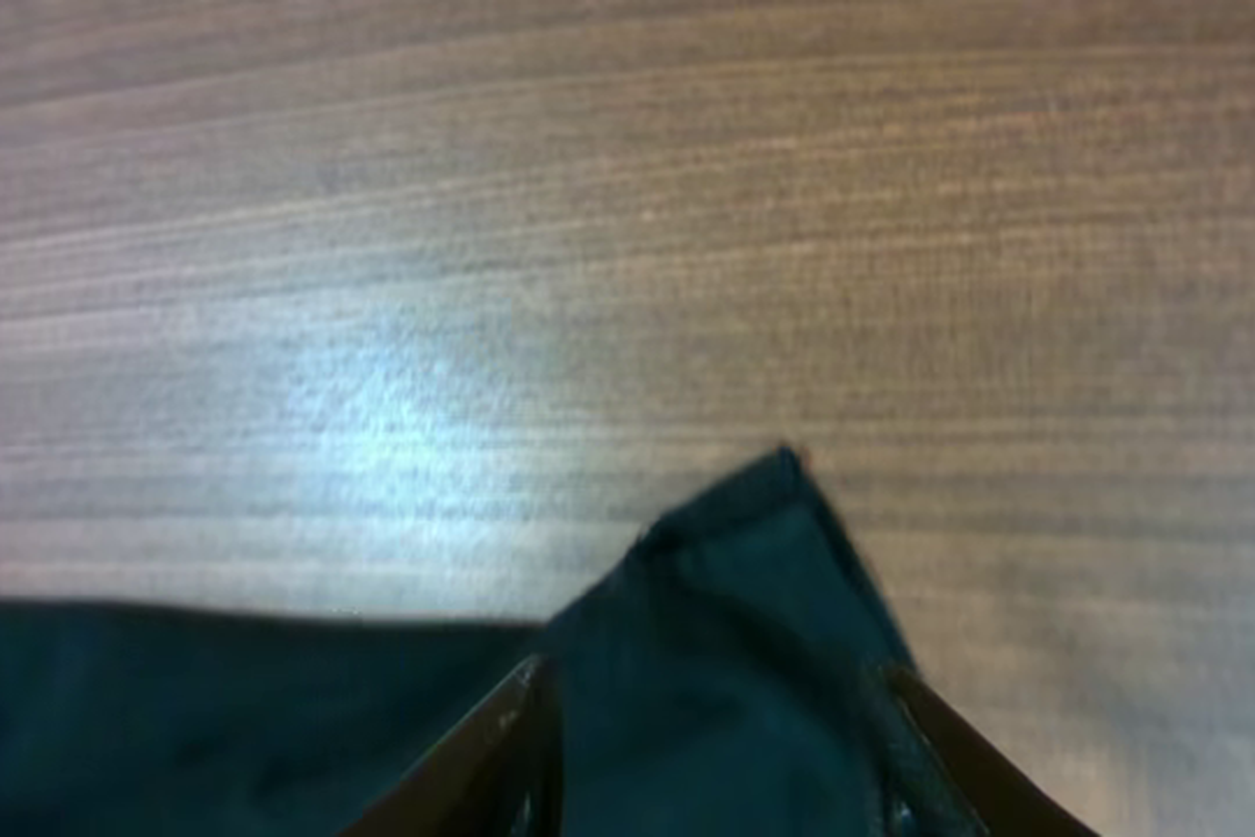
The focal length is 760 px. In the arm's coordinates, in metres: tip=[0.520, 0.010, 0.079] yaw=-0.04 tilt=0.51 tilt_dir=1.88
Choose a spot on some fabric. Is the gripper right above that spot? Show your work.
Fabric: pixel (189, 721)
Going straight down, the gripper lands at: (796, 582)
Offset right in the image: about -0.175 m
Offset up in the image: about -0.049 m
Image right, in the arm's axes = (cos(yaw), sin(yaw)) = (cos(-0.04), sin(-0.04)) = (0.999, -0.040)
Image up, in the arm's axes = (-sin(yaw), cos(yaw)) = (0.040, 0.999)
Move = offset right * image right + offset up * image up = -0.175 * (0.999, -0.040) + (-0.049) * (0.040, 0.999) = (-0.177, -0.042) m
Goal = tip + move = (0.520, 0.010) + (-0.177, -0.042) = (0.343, -0.032) m
Length of the move = sqrt((-0.177)^2 + (-0.042)^2) = 0.182 m
Lined up (within 0.02 m)? 0.182 >= 0.02, so no
